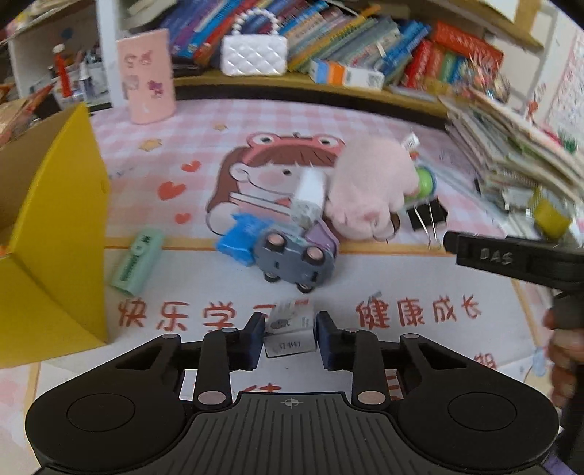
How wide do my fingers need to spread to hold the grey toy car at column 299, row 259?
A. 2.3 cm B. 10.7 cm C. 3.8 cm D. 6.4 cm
D
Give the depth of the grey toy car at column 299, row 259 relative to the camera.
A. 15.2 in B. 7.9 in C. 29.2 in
B
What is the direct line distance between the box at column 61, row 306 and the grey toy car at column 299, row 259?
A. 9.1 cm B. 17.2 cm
B
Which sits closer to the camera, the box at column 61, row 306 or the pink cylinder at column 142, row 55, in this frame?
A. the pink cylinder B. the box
B
